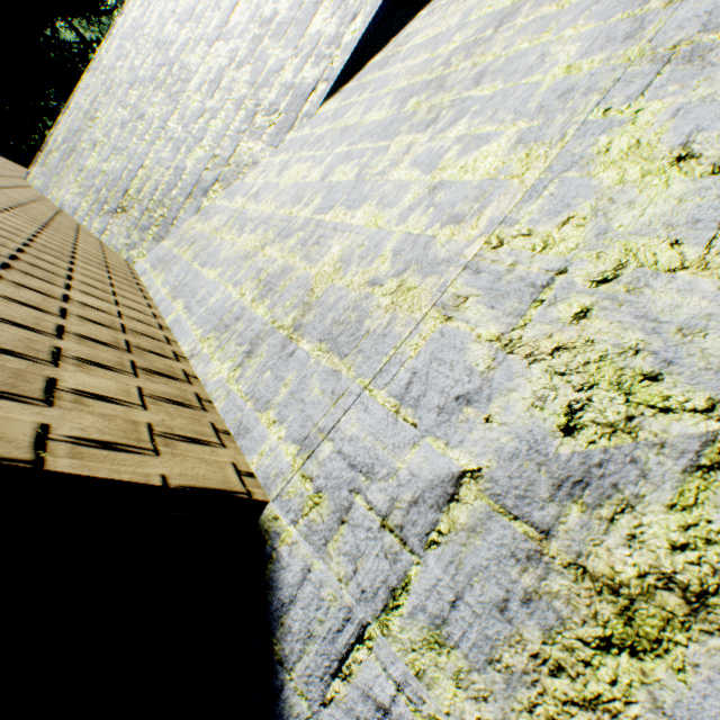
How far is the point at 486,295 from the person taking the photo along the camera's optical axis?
1.27m

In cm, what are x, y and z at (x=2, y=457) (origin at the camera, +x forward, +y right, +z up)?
(81, -80, -22)

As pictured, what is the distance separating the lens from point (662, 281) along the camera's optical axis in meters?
0.97

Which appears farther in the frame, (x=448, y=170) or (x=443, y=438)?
(x=448, y=170)

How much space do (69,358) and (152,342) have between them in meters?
0.83

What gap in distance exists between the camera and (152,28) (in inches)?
271

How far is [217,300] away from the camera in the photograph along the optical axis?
260 centimetres

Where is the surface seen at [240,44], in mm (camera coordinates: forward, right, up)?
(5227, -1739, 4581)

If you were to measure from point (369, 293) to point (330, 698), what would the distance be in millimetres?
1402

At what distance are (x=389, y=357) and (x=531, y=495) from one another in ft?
2.17

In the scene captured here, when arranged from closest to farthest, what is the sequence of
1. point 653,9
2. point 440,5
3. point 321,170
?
point 653,9 < point 321,170 < point 440,5

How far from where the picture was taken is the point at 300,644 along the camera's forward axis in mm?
1064

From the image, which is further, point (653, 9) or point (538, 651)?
point (653, 9)

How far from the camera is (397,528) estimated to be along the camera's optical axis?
1024 millimetres

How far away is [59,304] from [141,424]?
46.8 inches

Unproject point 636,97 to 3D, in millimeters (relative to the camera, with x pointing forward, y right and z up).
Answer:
(1413, 1084, 1031)

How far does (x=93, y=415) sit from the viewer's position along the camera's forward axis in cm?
116

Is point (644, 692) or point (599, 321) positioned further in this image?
point (599, 321)

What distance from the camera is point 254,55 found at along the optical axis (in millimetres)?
4965

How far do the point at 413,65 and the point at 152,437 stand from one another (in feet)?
11.9

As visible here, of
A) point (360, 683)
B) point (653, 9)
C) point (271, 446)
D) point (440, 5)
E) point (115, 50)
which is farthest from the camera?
point (115, 50)

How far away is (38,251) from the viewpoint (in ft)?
9.00

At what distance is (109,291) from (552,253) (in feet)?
10.1
